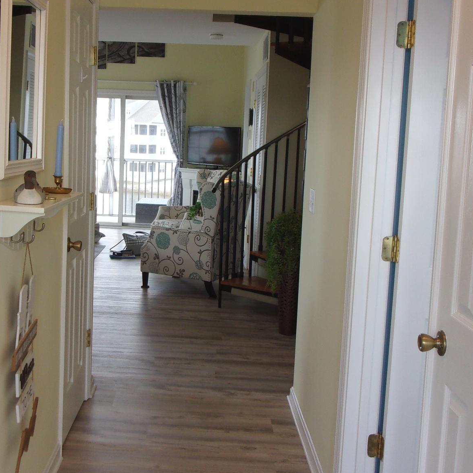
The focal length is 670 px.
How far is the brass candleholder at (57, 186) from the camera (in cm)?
230.3
